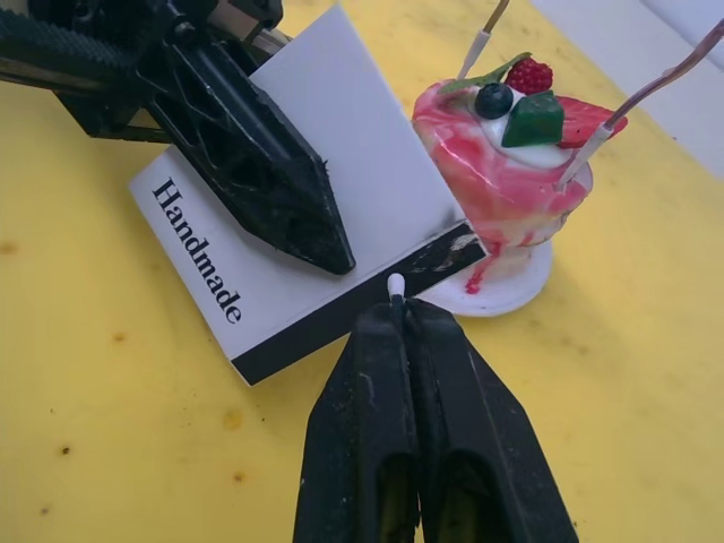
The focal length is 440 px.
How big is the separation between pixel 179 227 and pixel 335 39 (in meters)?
0.070

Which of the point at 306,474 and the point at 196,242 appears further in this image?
the point at 196,242

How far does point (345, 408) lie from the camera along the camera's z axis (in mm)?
66

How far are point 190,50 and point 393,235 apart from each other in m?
0.071

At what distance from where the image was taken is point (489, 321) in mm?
216

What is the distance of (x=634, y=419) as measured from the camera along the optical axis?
8.14 inches

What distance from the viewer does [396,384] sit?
68 millimetres

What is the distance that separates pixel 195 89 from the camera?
4.46 inches

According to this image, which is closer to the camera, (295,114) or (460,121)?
(295,114)

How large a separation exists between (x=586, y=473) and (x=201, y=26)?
0.211 meters

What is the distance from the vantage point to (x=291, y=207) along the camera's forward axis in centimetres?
11.5

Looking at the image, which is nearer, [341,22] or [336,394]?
[336,394]

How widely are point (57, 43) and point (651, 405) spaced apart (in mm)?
268

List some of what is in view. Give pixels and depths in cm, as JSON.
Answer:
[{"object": "white matchbox", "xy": [368, 141], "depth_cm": 11.7}, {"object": "match", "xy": [395, 286], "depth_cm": 11.1}]

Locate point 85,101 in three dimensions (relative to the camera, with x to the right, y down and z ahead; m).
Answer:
(-0.075, -0.046, 0.121)

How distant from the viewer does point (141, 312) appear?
0.167 m

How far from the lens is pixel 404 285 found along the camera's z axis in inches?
4.57

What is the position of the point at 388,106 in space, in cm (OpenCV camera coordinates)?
(0.7, -4.2, 11.5)
